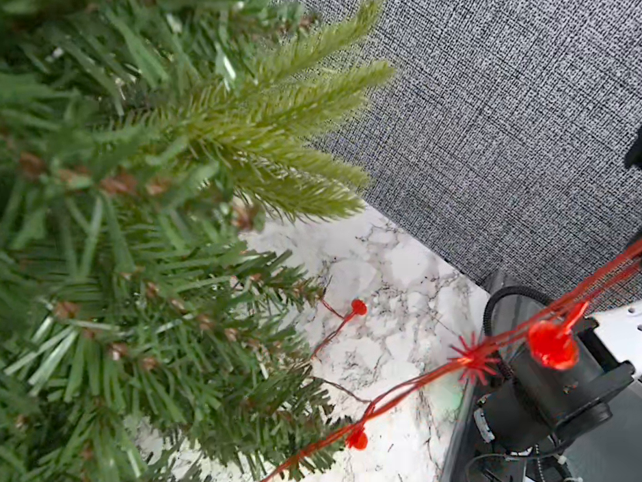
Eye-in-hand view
Find the depth of the spot at [409, 435]. -> Around 436 mm.
Say which is nearer to the lens: the spot at [83, 309] or the spot at [535, 137]. -> The spot at [83, 309].
For my depth test, please say which of the spot at [576, 473] and the spot at [245, 404] is the farther object. -> The spot at [576, 473].
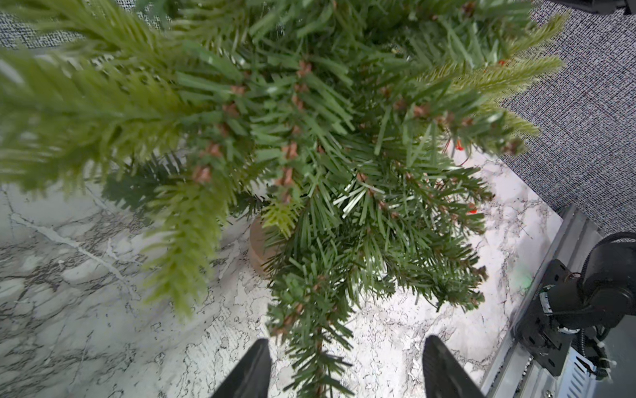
Find the depth of the spot at [583, 300]. -> Around 332 mm.
Say which is nearer to the lens: the spot at [295, 246] or the spot at [592, 30]. -> The spot at [295, 246].
For my depth test, please say which of the spot at [628, 154] and the spot at [167, 108] is the farther object. -> The spot at [628, 154].
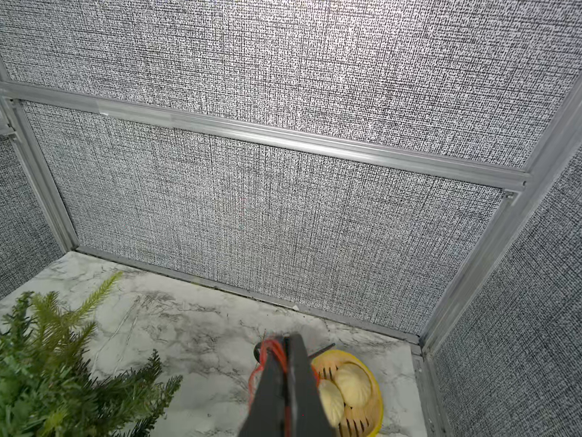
Find the depth of the spot at [377, 128]. -> Around 464 mm.
Say which is nearer to the lens: the spot at [562, 254] or the spot at [28, 268]. -> The spot at [562, 254].
For my depth test, please say which of the spot at [547, 124] and the spot at [104, 403] is the farther object. -> The spot at [547, 124].
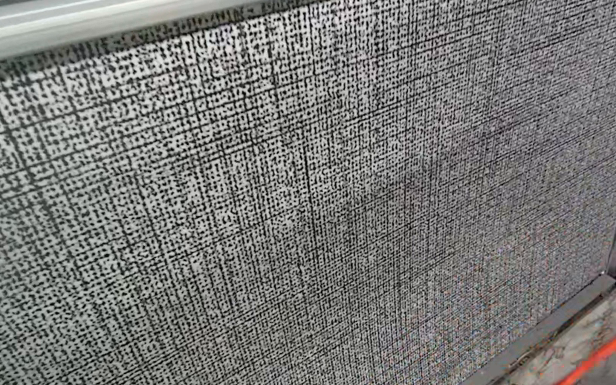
Find the depth of the spot at [545, 213]. -> Around 555 mm.
Say which is nearer to the lens: the spot at [66, 322] or the spot at [359, 324]. -> The spot at [66, 322].
For my depth test, please say which of the spot at [597, 131] and the spot at [331, 131] is the farther object. -> The spot at [597, 131].
